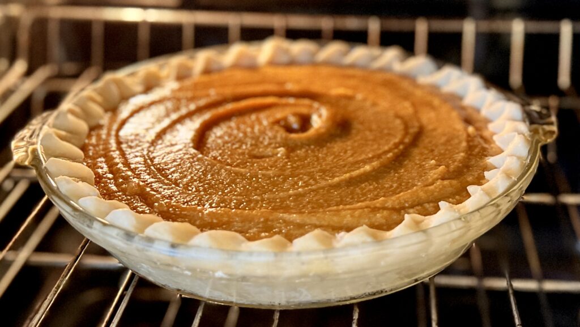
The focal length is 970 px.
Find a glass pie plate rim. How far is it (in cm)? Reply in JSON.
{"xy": [247, 257], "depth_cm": 41.1}
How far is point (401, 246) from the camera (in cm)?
41.5
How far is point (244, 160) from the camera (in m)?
0.496
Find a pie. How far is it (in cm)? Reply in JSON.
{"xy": [288, 146], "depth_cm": 50.8}
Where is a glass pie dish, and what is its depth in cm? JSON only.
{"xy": [285, 266], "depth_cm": 41.3}
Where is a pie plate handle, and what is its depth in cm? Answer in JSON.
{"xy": [28, 139], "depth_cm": 49.0}
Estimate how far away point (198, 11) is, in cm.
66.0
